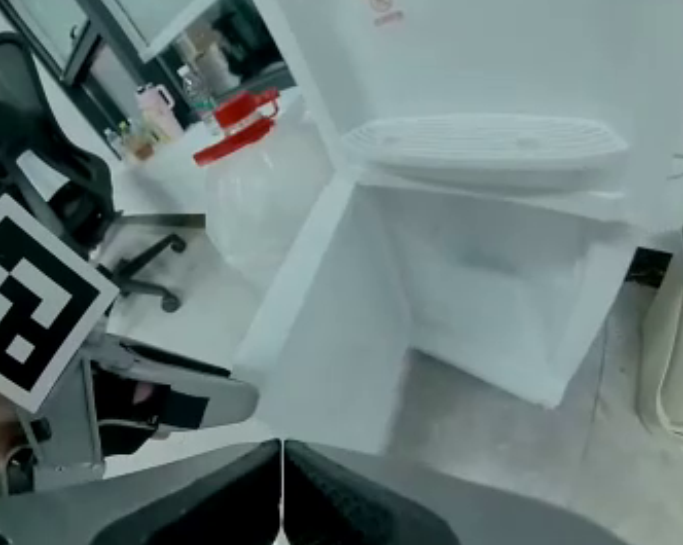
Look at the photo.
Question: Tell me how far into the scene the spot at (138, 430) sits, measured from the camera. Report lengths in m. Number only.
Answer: 0.135

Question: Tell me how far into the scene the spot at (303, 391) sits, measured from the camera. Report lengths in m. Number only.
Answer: 0.260

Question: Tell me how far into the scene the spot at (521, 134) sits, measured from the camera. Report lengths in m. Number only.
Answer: 0.204

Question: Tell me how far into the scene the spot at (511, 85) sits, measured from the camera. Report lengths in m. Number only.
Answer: 0.198

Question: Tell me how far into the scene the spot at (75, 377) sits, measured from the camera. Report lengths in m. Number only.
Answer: 0.095

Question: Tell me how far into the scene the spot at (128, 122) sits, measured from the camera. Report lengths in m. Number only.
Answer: 1.272

